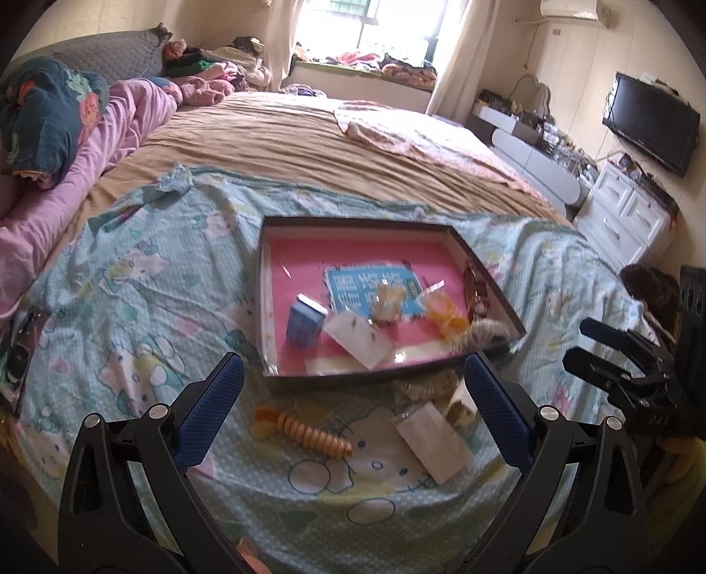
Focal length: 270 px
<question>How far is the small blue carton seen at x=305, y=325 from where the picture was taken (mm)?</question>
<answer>238</answer>
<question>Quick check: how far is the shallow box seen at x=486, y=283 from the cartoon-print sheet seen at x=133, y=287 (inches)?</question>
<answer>18.7</answer>
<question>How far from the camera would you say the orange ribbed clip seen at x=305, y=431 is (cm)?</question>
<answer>18.6</answer>
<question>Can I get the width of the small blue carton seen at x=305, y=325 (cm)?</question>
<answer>3.2</answer>
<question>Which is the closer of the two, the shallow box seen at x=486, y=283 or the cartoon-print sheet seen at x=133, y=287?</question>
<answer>cartoon-print sheet</answer>
